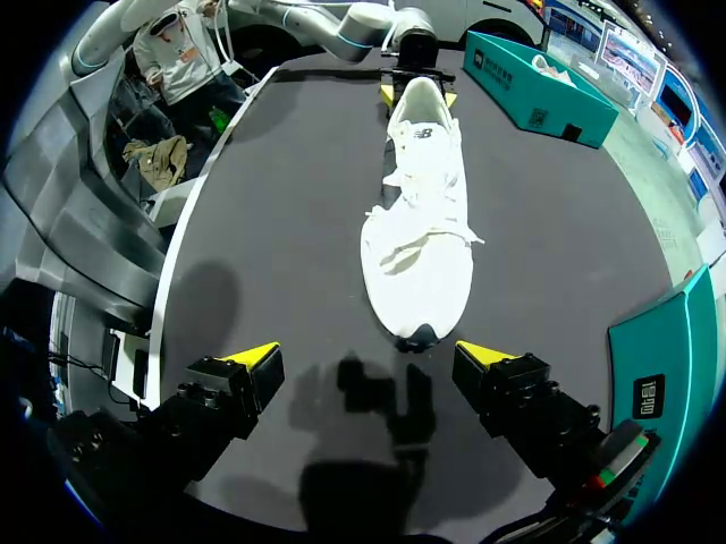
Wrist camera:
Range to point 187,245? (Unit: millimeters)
301 millimetres.
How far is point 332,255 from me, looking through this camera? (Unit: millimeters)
268 millimetres.
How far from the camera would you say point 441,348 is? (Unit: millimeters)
213 millimetres.
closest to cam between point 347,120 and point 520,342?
Point 520,342.
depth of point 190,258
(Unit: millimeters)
288 millimetres.
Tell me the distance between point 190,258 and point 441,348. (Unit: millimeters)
356 millimetres.
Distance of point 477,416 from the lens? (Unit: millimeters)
178 millimetres.
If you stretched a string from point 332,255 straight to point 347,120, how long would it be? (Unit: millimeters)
280 millimetres.
